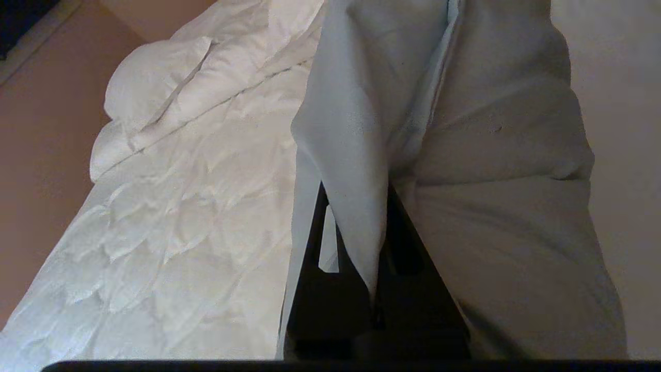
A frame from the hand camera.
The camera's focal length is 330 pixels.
Going by depth from the camera, is the surface at (x=81, y=127) the nearer one relative to the surface at (x=276, y=165)? Reply YES or NO.
NO
Not the pixel distance, the real one: how far is the surface at (x=66, y=355) from the surface at (x=115, y=75)? No need to be exact. Spell it out.
One hundred seven centimetres
The surface at (x=276, y=165) is how far from the surface at (x=51, y=139)? No need to be exact. Spell it out.
Two hundred six centimetres
i need the depth for the surface at (x=51, y=139)
No need to be exact. Spell it out.
Two hundred centimetres
What's the additional depth of the surface at (x=115, y=75) compared with the surface at (x=66, y=355)? No need to be exact. Spell it out.
Fifty-nine centimetres
